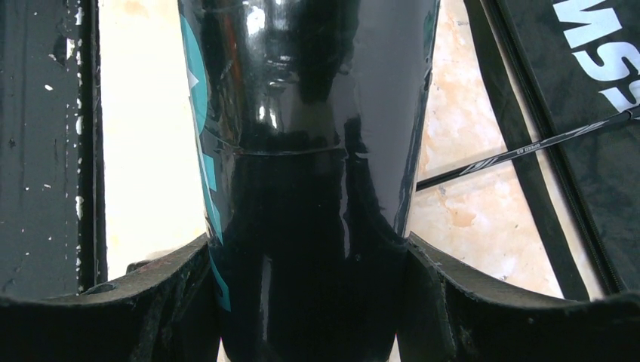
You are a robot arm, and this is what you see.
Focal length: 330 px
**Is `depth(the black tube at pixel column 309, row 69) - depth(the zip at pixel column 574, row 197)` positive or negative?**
negative

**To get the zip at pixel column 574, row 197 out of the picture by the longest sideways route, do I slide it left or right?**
left

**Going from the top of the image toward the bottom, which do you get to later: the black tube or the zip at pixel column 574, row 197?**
the zip

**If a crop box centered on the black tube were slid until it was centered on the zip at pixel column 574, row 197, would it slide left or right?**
right

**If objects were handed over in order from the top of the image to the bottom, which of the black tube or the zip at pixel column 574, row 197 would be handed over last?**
the zip

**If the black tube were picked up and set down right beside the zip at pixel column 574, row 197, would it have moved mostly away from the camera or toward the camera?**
away from the camera

